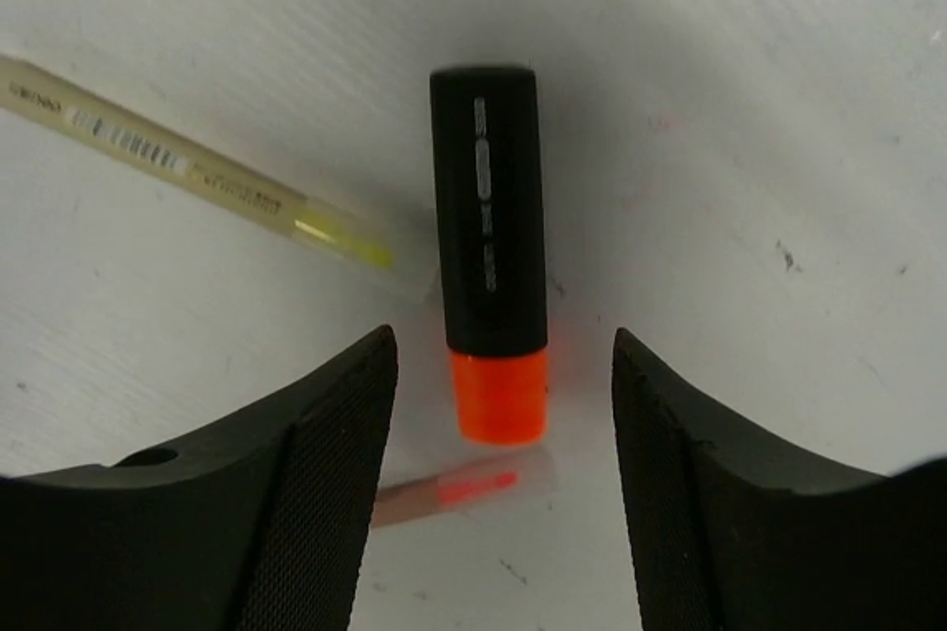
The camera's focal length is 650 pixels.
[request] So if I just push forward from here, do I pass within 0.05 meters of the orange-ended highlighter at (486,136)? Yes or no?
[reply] yes
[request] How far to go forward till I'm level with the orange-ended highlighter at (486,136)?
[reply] 3.5 centimeters.
